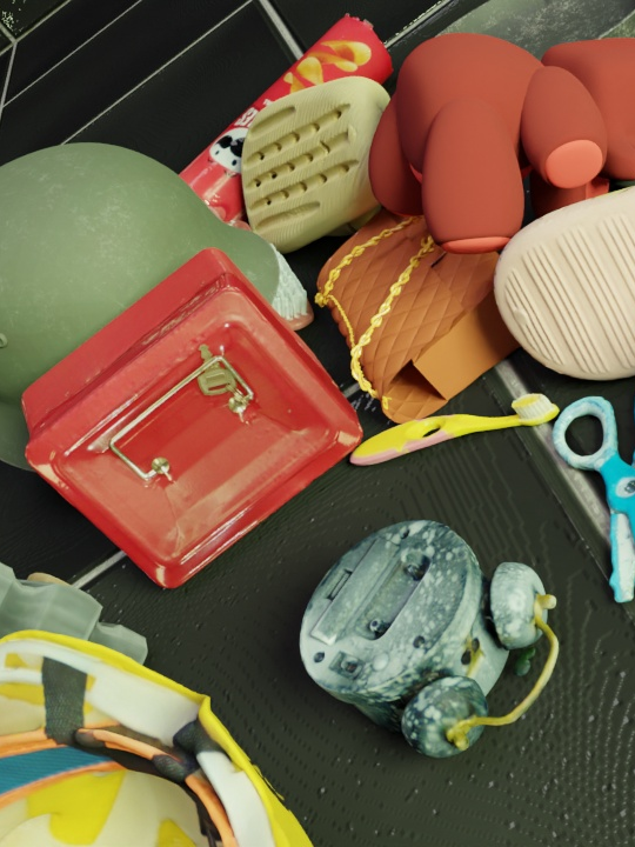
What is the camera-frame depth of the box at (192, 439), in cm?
64.6
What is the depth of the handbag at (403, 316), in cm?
67.4
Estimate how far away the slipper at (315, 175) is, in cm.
79.7
